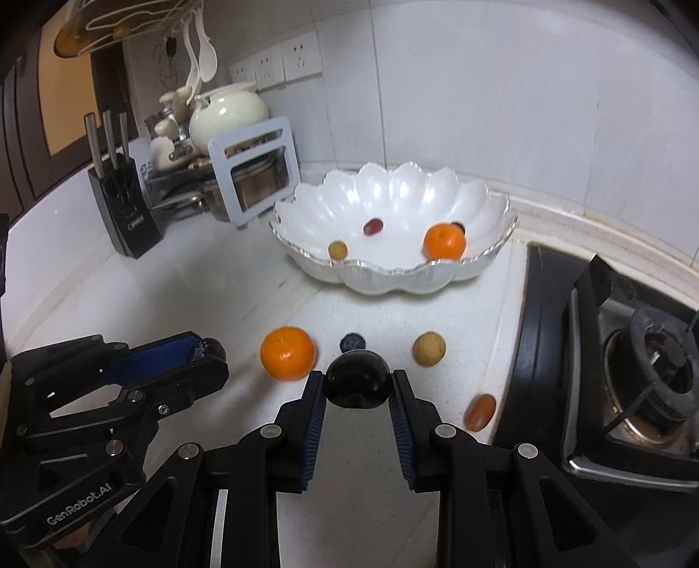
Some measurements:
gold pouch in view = Nope
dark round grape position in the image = x=358, y=379
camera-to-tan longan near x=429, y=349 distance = 8.0 in
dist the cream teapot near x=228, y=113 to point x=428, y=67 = 13.2 in
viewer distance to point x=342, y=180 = 16.2 in
